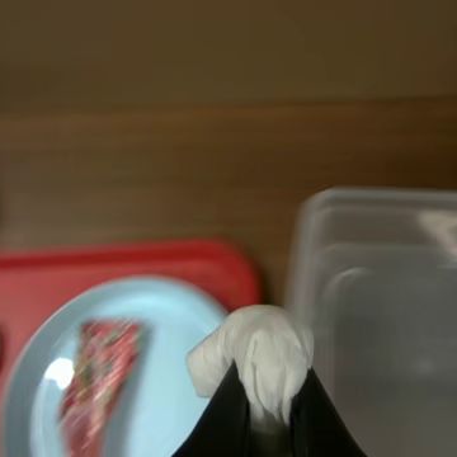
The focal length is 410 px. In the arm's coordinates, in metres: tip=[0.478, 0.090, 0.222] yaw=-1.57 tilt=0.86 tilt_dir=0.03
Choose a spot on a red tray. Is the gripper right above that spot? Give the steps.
Red tray: at (13, 287)
Spot straight below the gripper: (269, 378)
Offset right in the picture ≈ -0.230 m
Offset up in the picture ≈ 0.089 m
Picture right, in the arm's axes = (cos(yaw), sin(yaw)) = (cos(-1.57), sin(-1.57)) = (0.001, -1.000)
Picture up, in the arm's axes = (-sin(yaw), cos(yaw)) = (1.000, 0.001)
Move = offset right · picture right + offset up · picture up = -0.230 · (0.001, -1.000) + 0.089 · (1.000, 0.001) = (0.089, 0.230) m
New position = tip + move = (0.478, 0.090) + (0.089, 0.230) = (0.567, 0.320) m
Distance to move = √(0.089² + 0.230²) = 0.247 m
Lined up (within 0.02 m)? 0.247 ≥ 0.02, so no
